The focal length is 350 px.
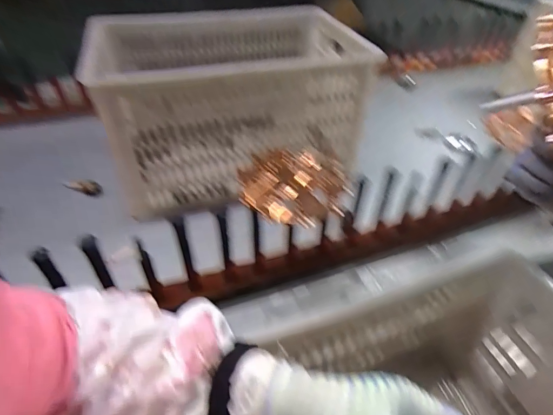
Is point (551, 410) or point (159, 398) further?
point (551, 410)

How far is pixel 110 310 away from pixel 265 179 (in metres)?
0.22

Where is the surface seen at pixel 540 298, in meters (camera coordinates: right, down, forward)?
(0.344, 0.119, 0.456)

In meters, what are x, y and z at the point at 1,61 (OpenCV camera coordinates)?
(-0.633, -0.337, 0.824)

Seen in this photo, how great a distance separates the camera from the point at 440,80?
112.3 cm

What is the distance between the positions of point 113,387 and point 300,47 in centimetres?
76.8

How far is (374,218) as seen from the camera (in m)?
0.59

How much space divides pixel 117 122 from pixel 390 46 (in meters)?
0.95

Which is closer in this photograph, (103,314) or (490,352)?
(103,314)

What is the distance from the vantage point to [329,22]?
75.3 cm

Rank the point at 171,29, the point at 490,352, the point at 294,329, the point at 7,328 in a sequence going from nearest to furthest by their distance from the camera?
the point at 7,328, the point at 294,329, the point at 490,352, the point at 171,29

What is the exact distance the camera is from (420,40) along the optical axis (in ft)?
3.52

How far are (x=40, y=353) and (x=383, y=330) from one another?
414 mm

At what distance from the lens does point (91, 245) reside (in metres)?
0.39

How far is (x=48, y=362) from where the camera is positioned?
0.24 metres

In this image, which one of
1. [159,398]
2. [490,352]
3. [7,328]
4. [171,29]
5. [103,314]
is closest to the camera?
[7,328]

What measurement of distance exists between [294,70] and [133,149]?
274 millimetres

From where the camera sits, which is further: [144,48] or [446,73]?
[446,73]

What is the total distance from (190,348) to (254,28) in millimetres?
627

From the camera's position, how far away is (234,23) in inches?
26.13

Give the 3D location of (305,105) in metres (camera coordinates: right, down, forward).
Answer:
(0.050, -0.179, 0.618)

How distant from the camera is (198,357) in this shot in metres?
0.27

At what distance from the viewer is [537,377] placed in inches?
19.38
